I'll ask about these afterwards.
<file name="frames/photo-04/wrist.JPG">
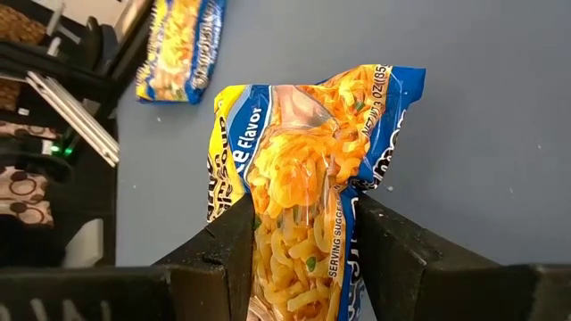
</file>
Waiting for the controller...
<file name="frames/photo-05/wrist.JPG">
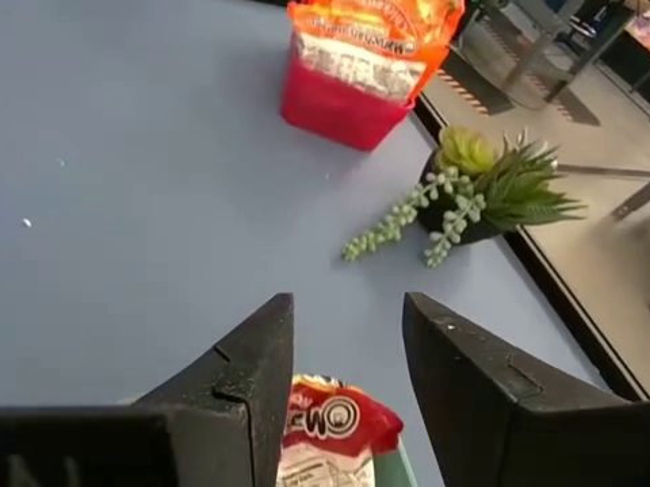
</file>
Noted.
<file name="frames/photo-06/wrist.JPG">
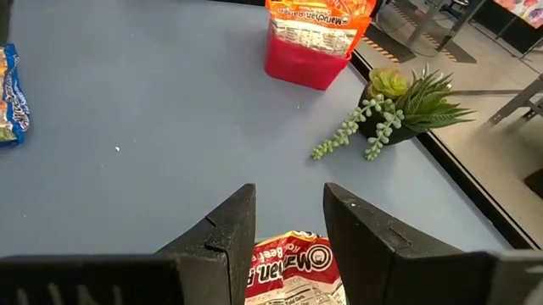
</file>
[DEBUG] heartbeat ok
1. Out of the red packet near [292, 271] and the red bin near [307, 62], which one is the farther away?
the red bin
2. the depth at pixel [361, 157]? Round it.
38cm
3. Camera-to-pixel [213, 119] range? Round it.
35cm
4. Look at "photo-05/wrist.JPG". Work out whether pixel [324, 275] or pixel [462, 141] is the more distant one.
pixel [462, 141]
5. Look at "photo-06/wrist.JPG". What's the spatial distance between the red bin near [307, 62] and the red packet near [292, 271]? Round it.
33cm
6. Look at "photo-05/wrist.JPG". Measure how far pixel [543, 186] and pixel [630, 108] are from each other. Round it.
473cm
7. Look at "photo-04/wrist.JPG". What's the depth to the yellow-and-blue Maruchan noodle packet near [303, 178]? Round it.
9cm
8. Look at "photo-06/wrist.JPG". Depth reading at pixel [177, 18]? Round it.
48cm
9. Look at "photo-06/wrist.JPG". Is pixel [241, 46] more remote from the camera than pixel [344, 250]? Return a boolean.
true
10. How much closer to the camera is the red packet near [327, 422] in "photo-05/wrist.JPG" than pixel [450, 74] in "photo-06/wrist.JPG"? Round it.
267cm
